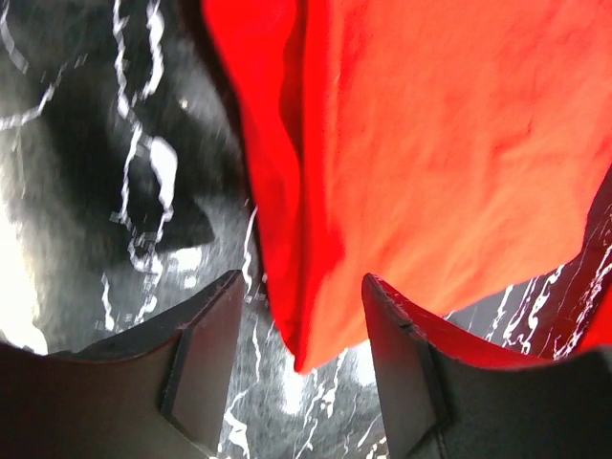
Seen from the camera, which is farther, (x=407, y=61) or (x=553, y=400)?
(x=407, y=61)

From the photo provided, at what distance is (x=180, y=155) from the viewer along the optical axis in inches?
5.54

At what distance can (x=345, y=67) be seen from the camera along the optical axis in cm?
13.3

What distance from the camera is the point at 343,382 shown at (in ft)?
0.849

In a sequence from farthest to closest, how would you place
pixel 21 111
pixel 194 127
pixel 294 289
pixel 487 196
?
pixel 487 196
pixel 294 289
pixel 194 127
pixel 21 111

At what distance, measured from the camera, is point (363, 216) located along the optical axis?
0.161 metres

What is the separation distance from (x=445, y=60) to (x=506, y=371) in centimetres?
14.3

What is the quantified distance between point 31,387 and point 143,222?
11.2 cm

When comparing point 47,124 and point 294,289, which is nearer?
point 47,124

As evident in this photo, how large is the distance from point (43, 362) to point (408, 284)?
0.571 feet

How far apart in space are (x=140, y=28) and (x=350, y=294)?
0.132m

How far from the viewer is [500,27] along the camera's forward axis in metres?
0.159

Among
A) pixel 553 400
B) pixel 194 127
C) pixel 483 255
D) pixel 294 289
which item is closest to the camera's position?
pixel 553 400

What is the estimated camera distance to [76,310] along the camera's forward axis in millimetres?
145

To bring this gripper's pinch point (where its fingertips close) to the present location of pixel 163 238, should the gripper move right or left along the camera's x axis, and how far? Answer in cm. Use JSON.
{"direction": "left", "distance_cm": 5.7}

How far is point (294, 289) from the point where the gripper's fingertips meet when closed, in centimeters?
1.9

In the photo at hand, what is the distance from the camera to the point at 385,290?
12.1cm

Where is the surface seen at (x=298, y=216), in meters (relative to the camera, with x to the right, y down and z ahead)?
(-0.003, -0.007, 0.150)

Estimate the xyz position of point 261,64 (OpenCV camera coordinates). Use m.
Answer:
(-0.016, -0.057, 0.126)

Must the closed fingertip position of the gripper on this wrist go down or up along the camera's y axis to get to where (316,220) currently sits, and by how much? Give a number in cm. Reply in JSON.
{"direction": "up", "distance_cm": 2.4}

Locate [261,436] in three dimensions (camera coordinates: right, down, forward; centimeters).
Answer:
(-3.0, 13.1, 23.8)

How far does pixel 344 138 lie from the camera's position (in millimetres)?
143

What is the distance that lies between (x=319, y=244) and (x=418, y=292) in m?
0.079

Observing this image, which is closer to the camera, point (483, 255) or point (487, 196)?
point (487, 196)

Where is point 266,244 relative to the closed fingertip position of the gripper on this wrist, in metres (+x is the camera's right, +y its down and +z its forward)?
(-0.016, -0.014, 0.016)

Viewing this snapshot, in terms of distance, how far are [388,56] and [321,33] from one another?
0.099 feet

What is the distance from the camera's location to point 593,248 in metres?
0.395
